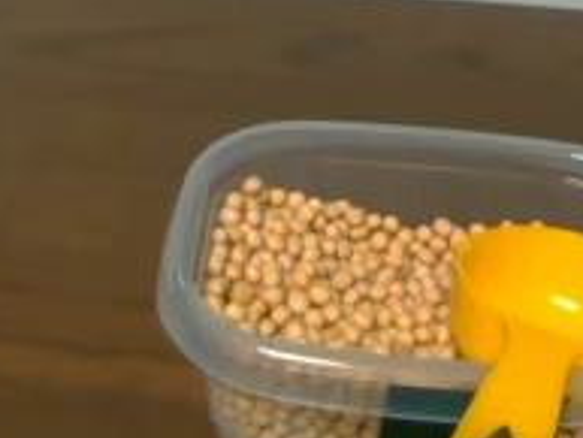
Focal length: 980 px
Tell me which of pixel (297, 385) and pixel (212, 4) is more distant from the lens.

pixel (212, 4)

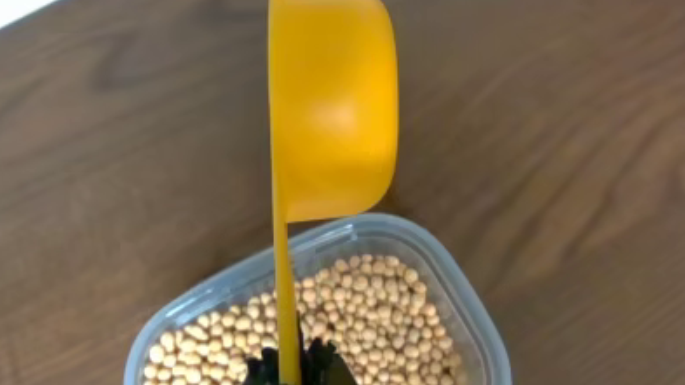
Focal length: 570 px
Tell me which of pixel (168, 14) and pixel (457, 248) is more distant from the lens.

pixel (168, 14)

